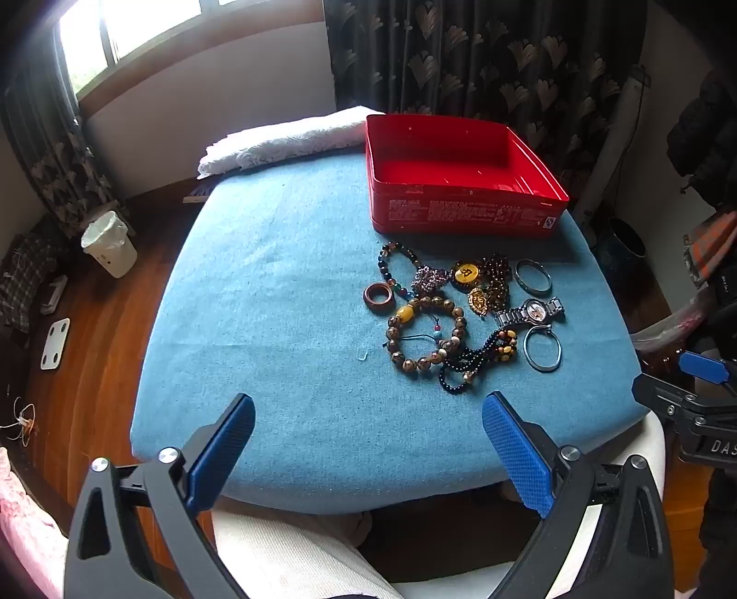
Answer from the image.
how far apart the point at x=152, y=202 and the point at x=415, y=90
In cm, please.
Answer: 145.8 centimeters
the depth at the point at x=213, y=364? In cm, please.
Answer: 23.8 centimeters
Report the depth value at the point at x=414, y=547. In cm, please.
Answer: 50.9 centimeters
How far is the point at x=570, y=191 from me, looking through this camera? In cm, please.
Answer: 102.8 centimeters
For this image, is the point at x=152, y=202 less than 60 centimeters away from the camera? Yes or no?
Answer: No
